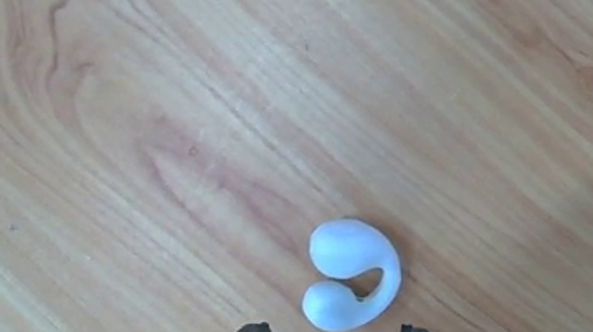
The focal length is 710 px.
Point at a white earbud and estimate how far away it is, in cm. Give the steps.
Position in the image: (349, 248)
Edges: (347, 328), (360, 222)
Apparent size = √((360 - 347)² + (328 - 222)²) = 107 px
Actual size ≈ 2.7 cm
Depth = focal length · actual size / apparent size = 710 · 2.7 / 107 = 17.9 cm
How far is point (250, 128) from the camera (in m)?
0.18
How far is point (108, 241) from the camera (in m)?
0.19
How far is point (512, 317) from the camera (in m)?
0.17
